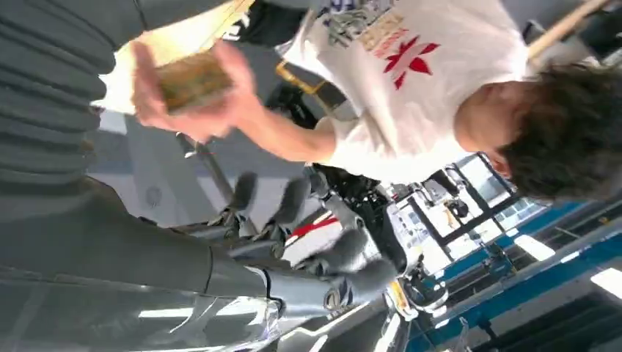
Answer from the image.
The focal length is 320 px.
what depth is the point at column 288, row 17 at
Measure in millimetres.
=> 796 millimetres
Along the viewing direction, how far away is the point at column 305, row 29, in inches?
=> 32.3 inches
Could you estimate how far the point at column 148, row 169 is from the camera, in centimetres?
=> 139.6 centimetres
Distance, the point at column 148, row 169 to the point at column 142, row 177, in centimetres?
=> 4.9 centimetres
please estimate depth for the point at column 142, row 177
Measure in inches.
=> 55.4 inches
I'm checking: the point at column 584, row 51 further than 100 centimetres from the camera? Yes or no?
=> yes
